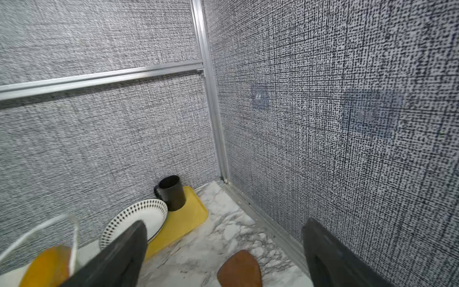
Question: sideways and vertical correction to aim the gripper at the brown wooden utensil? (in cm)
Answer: right 4 / down 35

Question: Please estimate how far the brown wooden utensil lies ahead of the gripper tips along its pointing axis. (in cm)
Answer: 15

